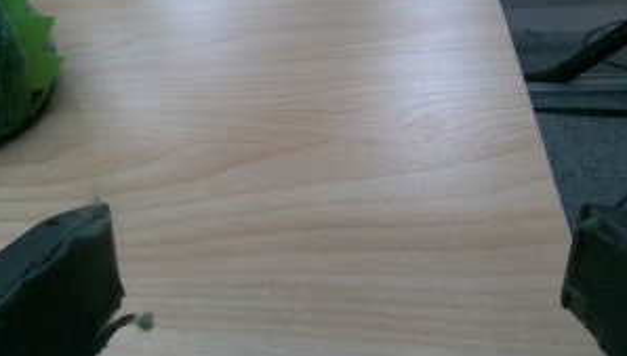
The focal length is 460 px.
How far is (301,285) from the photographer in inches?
5.59

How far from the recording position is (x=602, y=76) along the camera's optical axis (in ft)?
4.371

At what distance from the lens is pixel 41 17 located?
20.4 centimetres

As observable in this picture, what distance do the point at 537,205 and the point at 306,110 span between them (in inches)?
4.05

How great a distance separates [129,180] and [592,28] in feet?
5.468

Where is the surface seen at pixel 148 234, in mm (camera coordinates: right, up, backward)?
(-60, -21, -164)

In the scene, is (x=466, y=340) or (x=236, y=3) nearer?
(x=466, y=340)

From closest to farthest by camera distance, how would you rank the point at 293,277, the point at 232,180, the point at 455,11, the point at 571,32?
1. the point at 293,277
2. the point at 232,180
3. the point at 455,11
4. the point at 571,32

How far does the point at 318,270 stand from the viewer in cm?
14.5

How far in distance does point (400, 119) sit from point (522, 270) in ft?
0.273

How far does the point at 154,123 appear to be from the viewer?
0.214 meters

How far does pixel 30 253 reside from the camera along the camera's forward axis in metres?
0.067

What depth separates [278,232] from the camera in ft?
0.520

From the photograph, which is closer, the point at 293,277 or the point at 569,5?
the point at 293,277

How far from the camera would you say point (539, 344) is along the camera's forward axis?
0.121m

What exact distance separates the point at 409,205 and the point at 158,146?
112 mm

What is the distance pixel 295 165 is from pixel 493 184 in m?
0.074

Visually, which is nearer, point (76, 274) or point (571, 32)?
point (76, 274)

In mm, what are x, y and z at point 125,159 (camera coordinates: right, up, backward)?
(-82, 8, -197)

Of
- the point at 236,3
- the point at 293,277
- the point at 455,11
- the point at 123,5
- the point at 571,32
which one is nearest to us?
the point at 293,277

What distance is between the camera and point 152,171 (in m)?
0.189

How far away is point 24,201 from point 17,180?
0.053ft

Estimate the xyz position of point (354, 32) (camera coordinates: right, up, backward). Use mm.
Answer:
(22, 80, -255)
